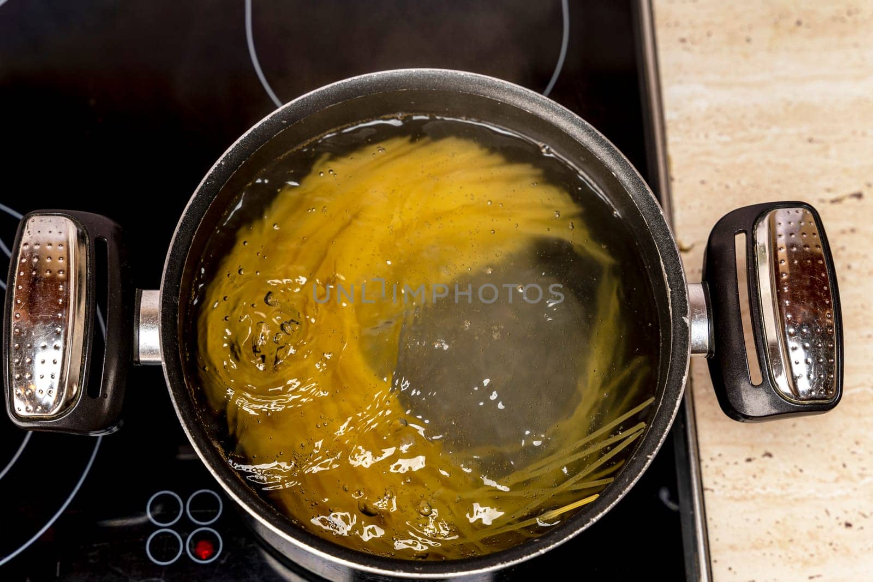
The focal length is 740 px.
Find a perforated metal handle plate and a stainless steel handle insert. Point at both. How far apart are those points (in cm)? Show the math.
Perforated metal handle plate: at (775, 313), depth ≈ 28.2 cm
Stainless steel handle insert: at (47, 318), depth ≈ 27.1 cm
Difference in the image plane ≈ 27.1 cm
Depth difference = 28.2 - 27.1 = 1.1 cm
Straight-line distance = √(difference in the image plane² + depth difference²) = √(27.1² + 1.1²) = 27.1 cm
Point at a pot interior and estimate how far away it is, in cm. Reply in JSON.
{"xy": [356, 109], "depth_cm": 33.0}
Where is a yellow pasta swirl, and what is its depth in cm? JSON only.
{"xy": [354, 343], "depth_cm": 31.9}
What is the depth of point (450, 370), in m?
0.32
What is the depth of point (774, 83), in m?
0.37
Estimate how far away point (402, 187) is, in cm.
33.7
